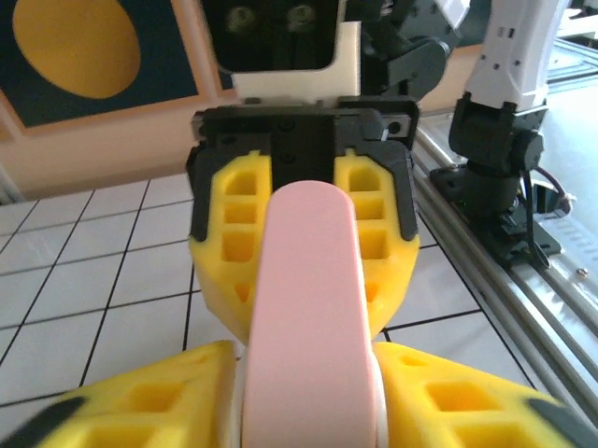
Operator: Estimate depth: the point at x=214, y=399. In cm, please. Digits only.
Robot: 7.3
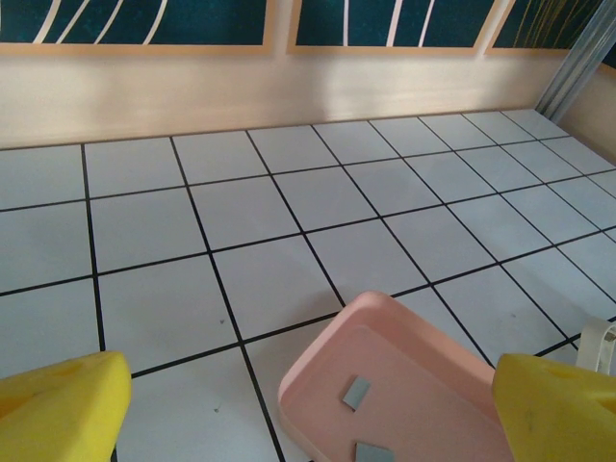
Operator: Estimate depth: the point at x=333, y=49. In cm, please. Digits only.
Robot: 49.7
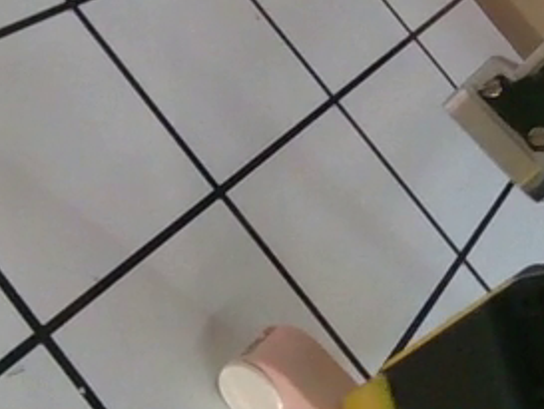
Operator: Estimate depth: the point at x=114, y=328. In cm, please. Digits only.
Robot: 27.2
